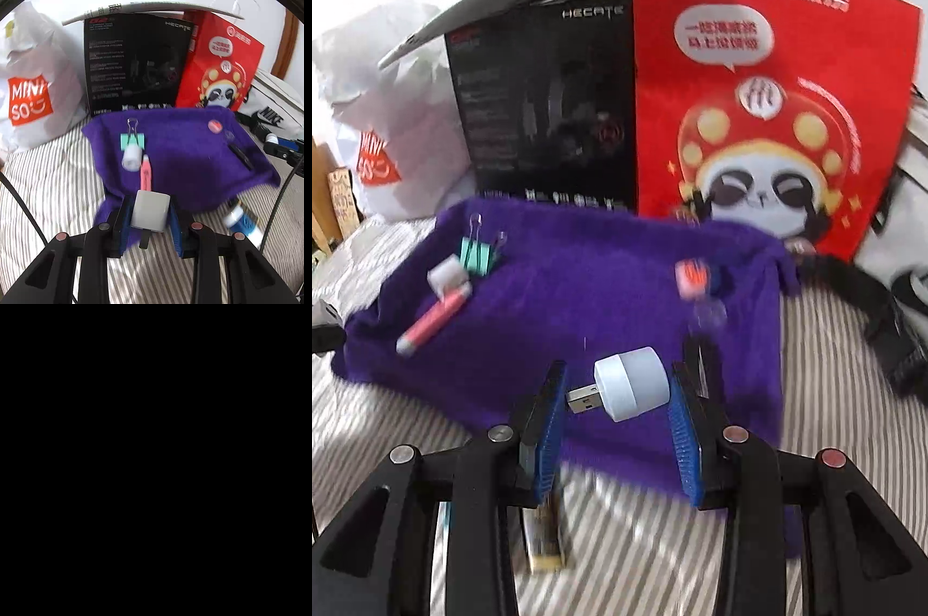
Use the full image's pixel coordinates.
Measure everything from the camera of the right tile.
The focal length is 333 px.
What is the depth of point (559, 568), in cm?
13.6
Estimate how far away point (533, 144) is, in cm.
32.0
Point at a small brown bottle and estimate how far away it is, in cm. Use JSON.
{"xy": [544, 540], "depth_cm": 14.4}
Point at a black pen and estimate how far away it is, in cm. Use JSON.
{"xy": [701, 351], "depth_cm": 22.3}
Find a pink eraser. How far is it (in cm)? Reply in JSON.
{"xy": [690, 277], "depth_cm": 26.1}
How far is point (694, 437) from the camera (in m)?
0.074
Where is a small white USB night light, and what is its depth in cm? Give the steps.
Position in the image: (630, 383)
Opposite edges: (607, 358), (626, 419)
Span in the image = sqrt((626 - 607)^2 + (419 - 358)^2) = 64 px
True span: about 2.2 cm
Distance from the camera = focal length * true span / span in the image = 333 * 2.2 / 64 = 11.4 cm
